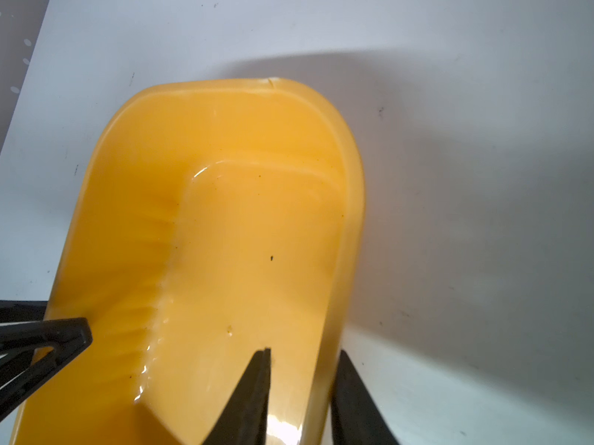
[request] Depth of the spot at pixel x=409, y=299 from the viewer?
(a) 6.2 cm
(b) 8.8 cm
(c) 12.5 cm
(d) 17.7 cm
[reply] c
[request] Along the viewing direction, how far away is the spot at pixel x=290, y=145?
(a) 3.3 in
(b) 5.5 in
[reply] b
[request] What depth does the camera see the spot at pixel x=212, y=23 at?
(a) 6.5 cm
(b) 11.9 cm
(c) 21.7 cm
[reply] c
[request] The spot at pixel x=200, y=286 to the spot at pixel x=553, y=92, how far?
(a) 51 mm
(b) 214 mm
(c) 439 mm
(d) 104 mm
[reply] b
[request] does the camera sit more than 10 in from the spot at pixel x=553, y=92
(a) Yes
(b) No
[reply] b
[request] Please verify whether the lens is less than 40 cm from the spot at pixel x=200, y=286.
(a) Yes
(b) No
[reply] a
